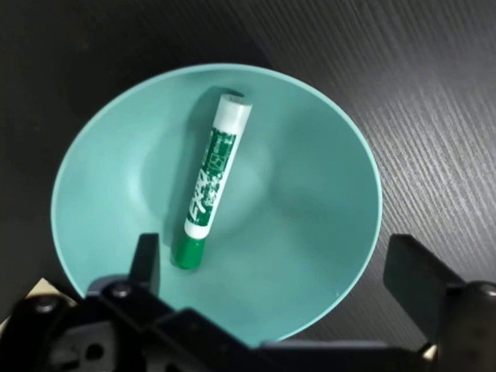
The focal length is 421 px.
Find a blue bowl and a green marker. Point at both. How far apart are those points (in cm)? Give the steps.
Blue bowl: at (310, 178), depth: about 25.5 cm
Green marker: at (215, 172), depth: about 23.9 cm
Offset in the image plane: about 5.8 cm
Depth offset = 25.5 - 23.9 = 1.6 cm
Straight-line distance = sqrt(offset in the image plane^2 + depth offset^2) = sqrt(5.8^2 + 1.6^2) = 6.0 cm
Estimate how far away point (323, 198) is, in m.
0.249
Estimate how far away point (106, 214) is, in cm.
24.6
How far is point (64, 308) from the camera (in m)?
0.106
